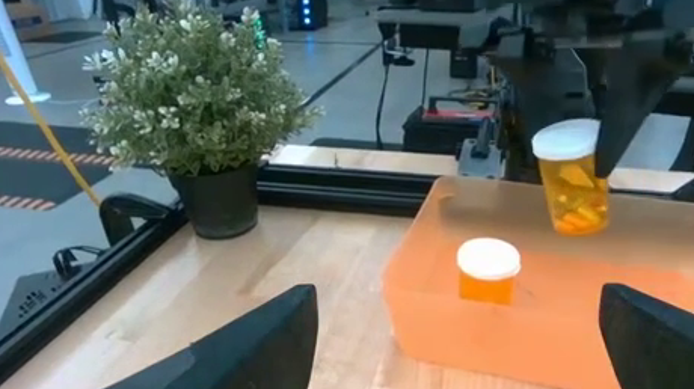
**How far forward must the end effector still travel before its fingertips draw level with the orange bin at (x=685, y=270) in cm?**
29.4 cm

**what sideways move puts the gripper in line with the orange bin at (x=685, y=270) in cm?**
right: 22.6 cm

